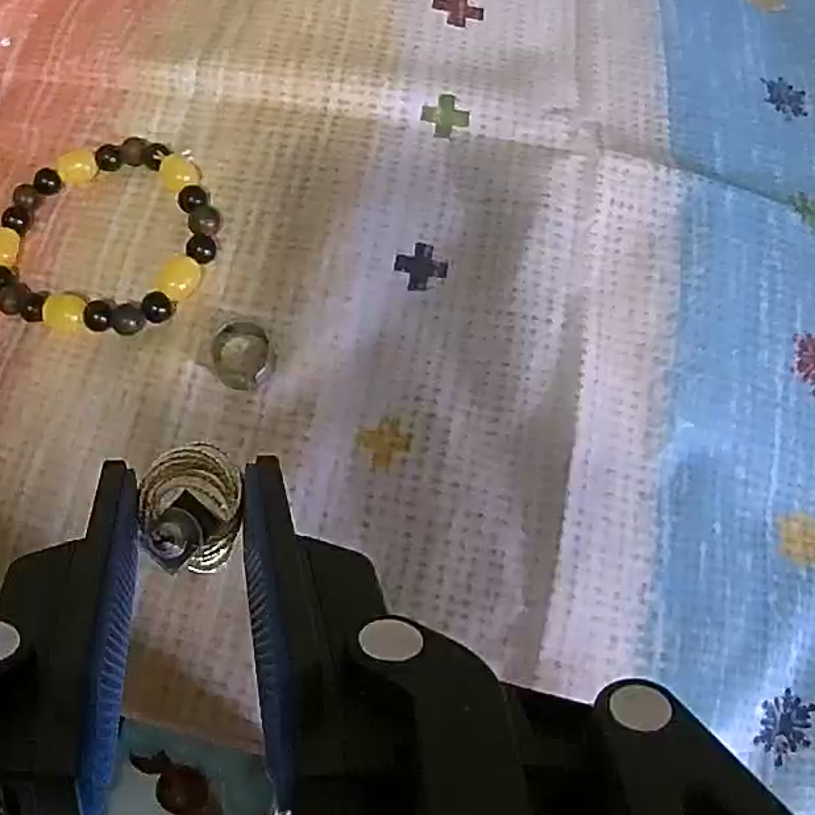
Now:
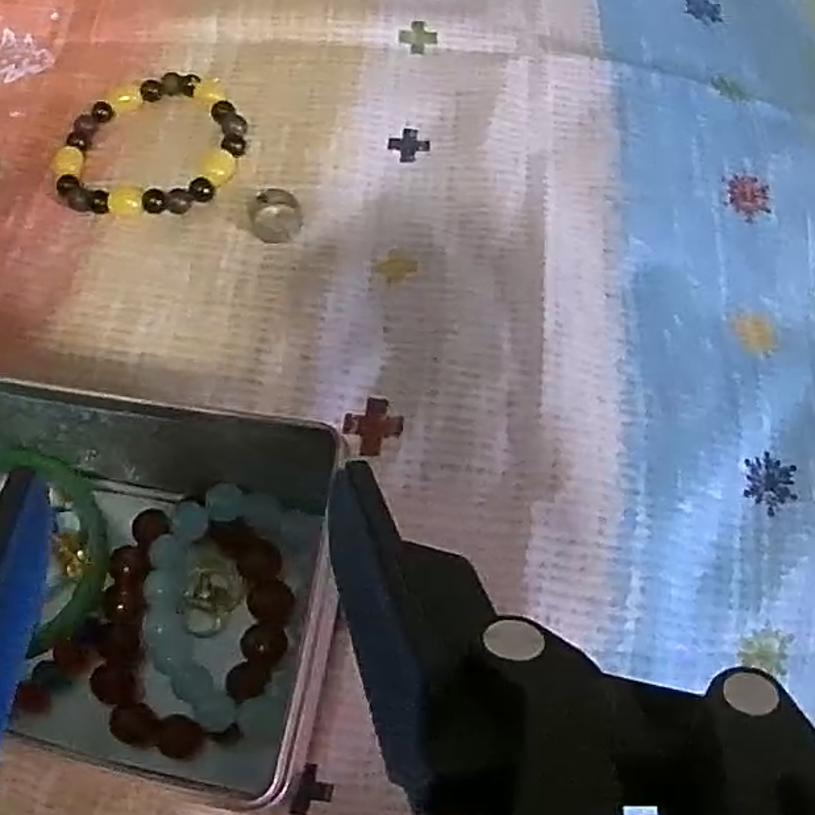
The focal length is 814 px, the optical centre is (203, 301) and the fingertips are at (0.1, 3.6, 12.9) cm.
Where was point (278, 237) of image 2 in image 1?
[244, 383]
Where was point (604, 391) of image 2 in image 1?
[620, 628]
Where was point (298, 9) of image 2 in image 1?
[297, 62]
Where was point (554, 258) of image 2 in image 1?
[585, 445]
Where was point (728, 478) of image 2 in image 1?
[740, 728]
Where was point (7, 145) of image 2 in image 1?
out of view
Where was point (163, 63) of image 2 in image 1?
[125, 121]
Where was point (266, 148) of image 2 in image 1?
[241, 255]
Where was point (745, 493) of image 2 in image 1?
[755, 740]
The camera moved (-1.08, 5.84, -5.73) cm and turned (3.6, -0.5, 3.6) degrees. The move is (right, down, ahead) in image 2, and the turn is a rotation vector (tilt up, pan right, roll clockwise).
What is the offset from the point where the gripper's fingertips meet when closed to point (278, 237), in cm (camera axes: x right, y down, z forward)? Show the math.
Same point in image 1: (244, 383)
Lens distortion: small
With the camera's turn undone = (244, 383) rotated by (-3.6, 0.5, -3.6) degrees = (258, 432)
Shift in y = 432 - 237 = 195 px
Pixels from centre = 432 - 301 = 131 px
Depth = (focal length · move down - pixels from centre · move ahead) / shift = (814 · 5.84 - 131 · (-5.73)) / 195 = (4753.76 - (-750.63)) / 195 = 5504.39 / 195 = 28.2 cm
Right of the camera = (x - centre x) · depth / focal length = (278 - 203) · 28.2 / 814 = 2.6 cm
Down from the camera = (y - centre y) · depth / focal length = (237 - 301) · 28.2 / 814 = -2.2 cm
Offset = (right, down, depth) - fingertips = (2.6, -2.2, 28.2) - (0.1, 3.6, 12.9) = (2.5, -5.8, 15.3) cm
Between the fingers? no
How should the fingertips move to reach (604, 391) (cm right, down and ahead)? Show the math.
Same point in image 1: (620, 628)
Lens distortion: too large to triangulate
Depth ≈ 22.9 cm
Right of the camera ≈ 12.4 cm
Down from the camera ≈ 2.8 cm
Offset = (right, down, depth) - fingertips = (12.4, 2.8, 22.9) - (0.1, 3.6, 12.9) = (12.3, -0.8, 10.0) cm
Between the fingers? no
